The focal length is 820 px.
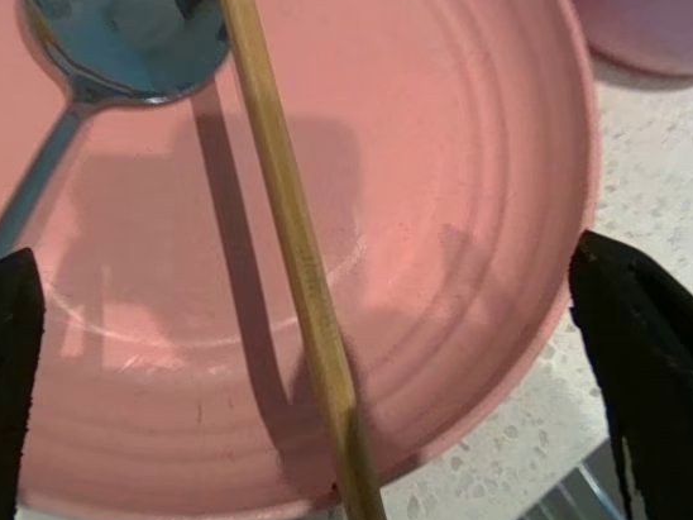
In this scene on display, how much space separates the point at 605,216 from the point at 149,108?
13.5cm

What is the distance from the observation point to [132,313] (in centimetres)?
19.0

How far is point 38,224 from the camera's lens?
0.193 metres

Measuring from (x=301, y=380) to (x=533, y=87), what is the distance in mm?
101

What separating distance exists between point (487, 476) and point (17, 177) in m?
0.140

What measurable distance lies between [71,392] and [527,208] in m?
0.122

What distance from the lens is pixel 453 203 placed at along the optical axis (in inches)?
8.76

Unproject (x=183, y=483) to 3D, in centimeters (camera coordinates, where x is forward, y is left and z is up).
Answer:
(17.0, 3.5, -4.7)

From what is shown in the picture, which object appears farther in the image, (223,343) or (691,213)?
(691,213)

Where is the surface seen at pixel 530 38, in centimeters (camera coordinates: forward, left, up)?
(23.4, -4.8, 5.9)

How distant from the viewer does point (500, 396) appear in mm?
183

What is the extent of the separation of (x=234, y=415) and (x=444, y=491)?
0.059m

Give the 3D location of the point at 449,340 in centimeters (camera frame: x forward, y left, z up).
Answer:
(20.3, -2.3, -2.0)

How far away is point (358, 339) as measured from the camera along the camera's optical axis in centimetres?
20.4

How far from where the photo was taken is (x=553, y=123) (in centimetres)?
22.5

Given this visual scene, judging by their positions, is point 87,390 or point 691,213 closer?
point 87,390

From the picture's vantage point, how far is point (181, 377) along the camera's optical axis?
18.7 cm

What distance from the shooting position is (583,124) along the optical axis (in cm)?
21.8

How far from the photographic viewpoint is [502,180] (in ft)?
0.736

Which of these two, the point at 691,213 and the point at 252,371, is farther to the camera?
the point at 691,213

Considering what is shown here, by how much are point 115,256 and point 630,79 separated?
0.175 metres
